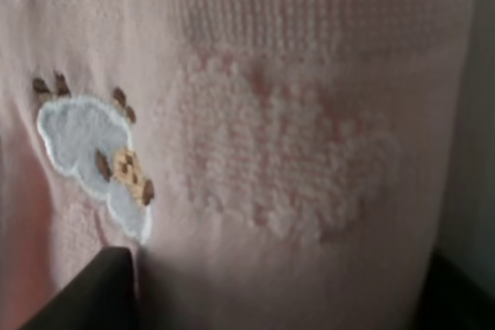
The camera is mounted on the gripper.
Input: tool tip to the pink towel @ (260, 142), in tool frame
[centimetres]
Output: Left 0 cm, up 3 cm and back 2 cm.
